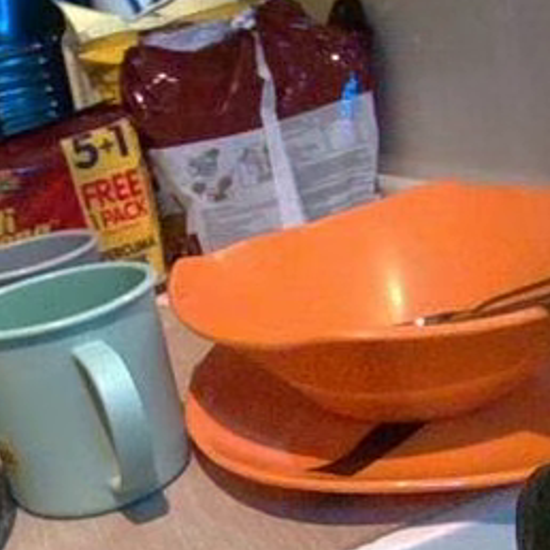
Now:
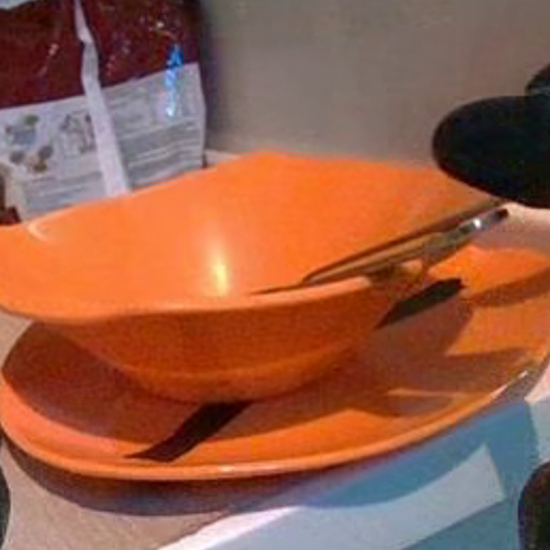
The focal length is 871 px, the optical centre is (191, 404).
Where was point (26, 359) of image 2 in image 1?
[213, 377]
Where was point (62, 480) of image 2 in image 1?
[247, 489]
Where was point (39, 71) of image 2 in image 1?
[221, 107]
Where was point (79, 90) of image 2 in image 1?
[258, 123]
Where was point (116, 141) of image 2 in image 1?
[291, 170]
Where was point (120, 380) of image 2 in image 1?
[300, 399]
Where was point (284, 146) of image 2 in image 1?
[458, 169]
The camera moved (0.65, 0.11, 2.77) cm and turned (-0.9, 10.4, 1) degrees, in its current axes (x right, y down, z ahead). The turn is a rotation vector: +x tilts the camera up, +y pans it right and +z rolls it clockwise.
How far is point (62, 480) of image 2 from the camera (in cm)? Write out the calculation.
Match in image 1: (247, 489)
Lens distortion: small
With the camera's turn undone = (247, 489) rotated by (0.9, -10.4, -1) degrees = (90, 476)
Disparity in x = 90 - 62 = 28 px
Pixels from centre = 90 - 191 = -101 px
Depth = (focal length * move right - pixels from centre * move ahead) / disparity = (871 * 0.65 - (-101) * 2.77) / 28 = (566.15 - (-279.77)) / 28 = 845.92 / 28 = 30.2 cm
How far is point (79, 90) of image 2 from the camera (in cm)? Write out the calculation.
Match in image 1: (258, 123)
Lens distortion: small
With the camera's turn undone = (258, 123) rotated by (0.9, -10.4, -1) degrees = (94, 107)
Disparity in y = 107 - 90 = 17 px
Pixels from centre = 107 - 404 = -297 px
Depth = (focal length * move down - pixels from centre * move ahead) / disparity = (871 * 0.11 - (-297) * 2.77) / 17 = (95.81 - (-822.69)) / 17 = 918.5 / 17 = 54.0 cm
